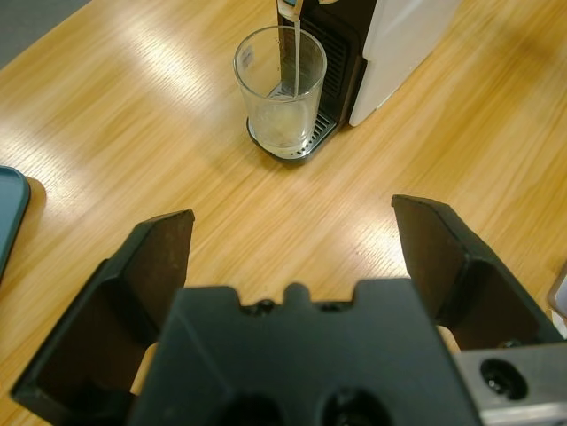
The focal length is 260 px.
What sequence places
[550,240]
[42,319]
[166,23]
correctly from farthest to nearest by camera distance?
1. [166,23]
2. [550,240]
3. [42,319]

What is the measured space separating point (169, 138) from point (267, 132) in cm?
13.7

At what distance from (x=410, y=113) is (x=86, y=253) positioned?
400 mm

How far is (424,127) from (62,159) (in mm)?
428

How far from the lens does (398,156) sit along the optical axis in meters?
0.305

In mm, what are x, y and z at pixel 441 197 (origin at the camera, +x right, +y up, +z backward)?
(169, 36, -293)

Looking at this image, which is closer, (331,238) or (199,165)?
(331,238)

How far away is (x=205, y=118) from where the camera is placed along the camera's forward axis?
31.7 cm

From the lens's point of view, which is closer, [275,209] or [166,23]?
[275,209]

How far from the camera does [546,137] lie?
312 mm

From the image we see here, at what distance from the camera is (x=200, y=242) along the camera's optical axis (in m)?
0.279

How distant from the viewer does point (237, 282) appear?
0.269 meters

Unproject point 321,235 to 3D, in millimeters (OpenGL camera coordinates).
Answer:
(34, -6, -282)

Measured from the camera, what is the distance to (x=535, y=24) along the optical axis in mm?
358

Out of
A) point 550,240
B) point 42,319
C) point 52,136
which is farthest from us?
point 52,136

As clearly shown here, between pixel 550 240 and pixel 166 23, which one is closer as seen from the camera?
pixel 550 240

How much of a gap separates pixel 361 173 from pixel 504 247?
6.71 inches

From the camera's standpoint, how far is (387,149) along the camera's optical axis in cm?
30.7

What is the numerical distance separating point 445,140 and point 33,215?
477 mm

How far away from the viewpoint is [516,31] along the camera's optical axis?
354 mm

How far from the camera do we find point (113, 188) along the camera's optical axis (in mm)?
294

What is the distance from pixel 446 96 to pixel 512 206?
15.4 centimetres

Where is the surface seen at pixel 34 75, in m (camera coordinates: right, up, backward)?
(-0.335, 0.203, -0.333)
